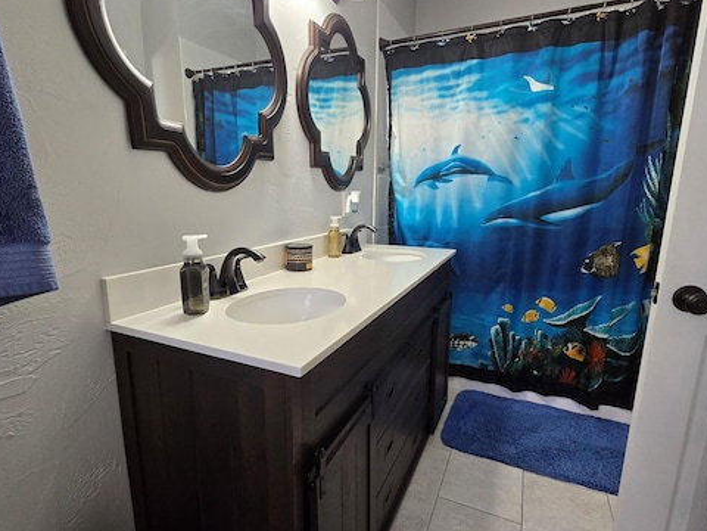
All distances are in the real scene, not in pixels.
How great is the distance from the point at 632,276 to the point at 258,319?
6.01 ft

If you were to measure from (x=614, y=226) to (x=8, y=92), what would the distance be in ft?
7.30

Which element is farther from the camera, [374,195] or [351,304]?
[374,195]

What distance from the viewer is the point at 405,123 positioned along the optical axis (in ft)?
7.13

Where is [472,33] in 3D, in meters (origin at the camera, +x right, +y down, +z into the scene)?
(0.59, -1.17, 1.98)

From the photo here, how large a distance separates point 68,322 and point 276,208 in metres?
0.75

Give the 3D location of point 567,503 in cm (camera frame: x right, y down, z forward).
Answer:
(83, 93, 151)

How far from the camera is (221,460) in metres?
0.77

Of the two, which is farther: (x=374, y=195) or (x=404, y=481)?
(x=374, y=195)

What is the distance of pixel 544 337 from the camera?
212 centimetres

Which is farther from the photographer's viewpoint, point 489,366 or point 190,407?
point 489,366

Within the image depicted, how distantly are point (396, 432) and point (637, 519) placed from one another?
70 cm

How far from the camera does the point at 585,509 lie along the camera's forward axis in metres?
1.48

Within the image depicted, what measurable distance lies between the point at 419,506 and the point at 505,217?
4.73ft

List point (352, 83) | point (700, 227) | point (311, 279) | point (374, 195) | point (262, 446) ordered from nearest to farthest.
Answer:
point (262, 446) < point (700, 227) < point (311, 279) < point (352, 83) < point (374, 195)

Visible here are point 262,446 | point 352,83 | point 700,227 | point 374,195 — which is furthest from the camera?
point 374,195

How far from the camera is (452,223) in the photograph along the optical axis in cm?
217

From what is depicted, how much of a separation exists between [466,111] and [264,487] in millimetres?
1967

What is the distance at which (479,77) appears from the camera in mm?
1997

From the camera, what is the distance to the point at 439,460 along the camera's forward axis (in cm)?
171

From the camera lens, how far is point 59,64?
707mm

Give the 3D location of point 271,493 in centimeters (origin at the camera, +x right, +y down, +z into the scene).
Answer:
(-16, 44, 72)

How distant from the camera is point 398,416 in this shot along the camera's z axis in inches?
50.8
